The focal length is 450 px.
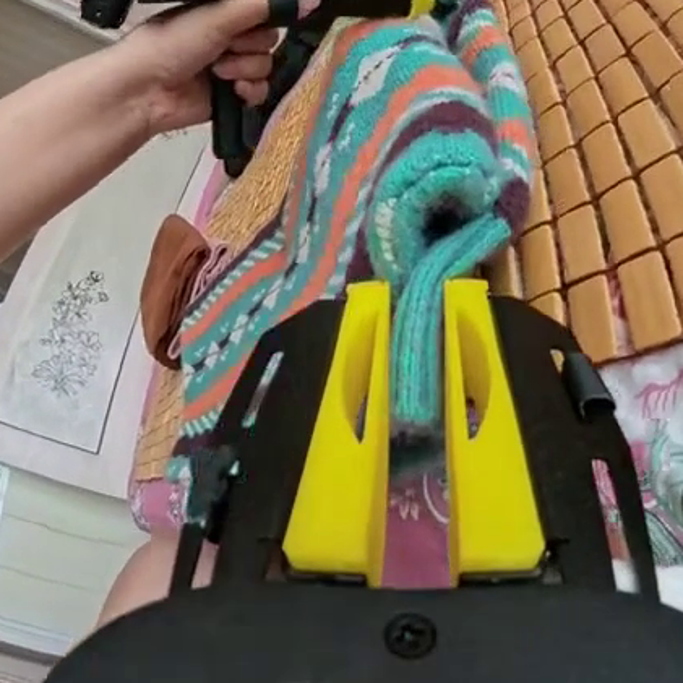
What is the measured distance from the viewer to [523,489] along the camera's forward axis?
0.221ft

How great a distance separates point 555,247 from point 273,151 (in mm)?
933

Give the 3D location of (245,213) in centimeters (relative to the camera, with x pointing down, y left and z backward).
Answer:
(-29.0, 22.8, -101.9)

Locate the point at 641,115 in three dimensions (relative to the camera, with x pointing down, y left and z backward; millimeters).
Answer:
(-115, -154, -181)

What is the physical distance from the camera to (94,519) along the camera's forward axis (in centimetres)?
144.8

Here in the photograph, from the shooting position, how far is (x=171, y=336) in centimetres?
97.1

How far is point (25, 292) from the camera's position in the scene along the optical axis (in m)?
1.42

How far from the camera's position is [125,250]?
5.397 feet

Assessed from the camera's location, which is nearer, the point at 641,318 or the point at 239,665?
the point at 239,665

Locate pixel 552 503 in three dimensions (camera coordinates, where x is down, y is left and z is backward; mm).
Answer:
(26, -32, -64)

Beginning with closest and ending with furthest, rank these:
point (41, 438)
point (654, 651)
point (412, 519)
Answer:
1. point (654, 651)
2. point (412, 519)
3. point (41, 438)

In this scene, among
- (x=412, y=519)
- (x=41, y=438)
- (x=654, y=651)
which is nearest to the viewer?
(x=654, y=651)

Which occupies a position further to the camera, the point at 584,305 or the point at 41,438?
the point at 41,438

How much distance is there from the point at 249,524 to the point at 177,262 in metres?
0.97

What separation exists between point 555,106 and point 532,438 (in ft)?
0.84

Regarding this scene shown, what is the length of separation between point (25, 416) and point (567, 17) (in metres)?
1.70

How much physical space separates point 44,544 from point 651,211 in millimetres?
1835

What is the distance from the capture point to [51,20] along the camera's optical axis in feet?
6.15

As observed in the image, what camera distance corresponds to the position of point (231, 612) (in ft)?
0.17

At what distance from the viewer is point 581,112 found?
22.0 centimetres

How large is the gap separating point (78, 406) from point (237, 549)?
5.317 feet

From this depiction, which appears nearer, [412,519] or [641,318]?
[641,318]

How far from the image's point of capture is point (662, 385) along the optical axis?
0.499ft
